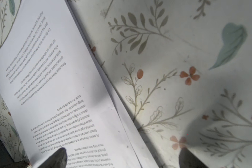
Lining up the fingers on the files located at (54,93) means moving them 9 centimeters to the left and 1 centimeter up.
